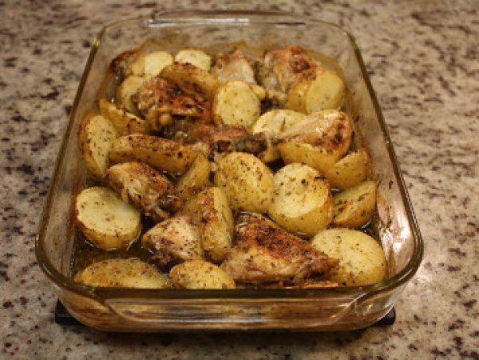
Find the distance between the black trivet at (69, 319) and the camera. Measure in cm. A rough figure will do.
about 57 centimeters

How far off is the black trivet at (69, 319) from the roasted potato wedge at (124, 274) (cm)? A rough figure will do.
about 4 centimeters

